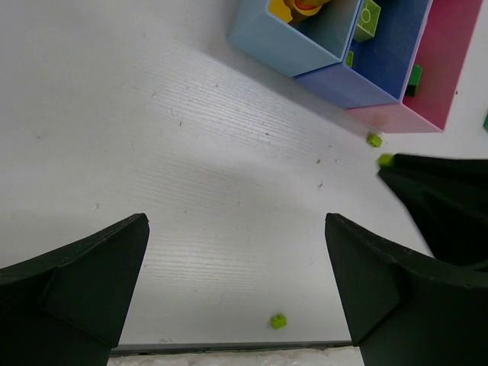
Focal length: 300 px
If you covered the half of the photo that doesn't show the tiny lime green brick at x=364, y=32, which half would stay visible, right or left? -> right
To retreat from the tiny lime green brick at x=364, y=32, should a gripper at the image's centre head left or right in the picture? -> left
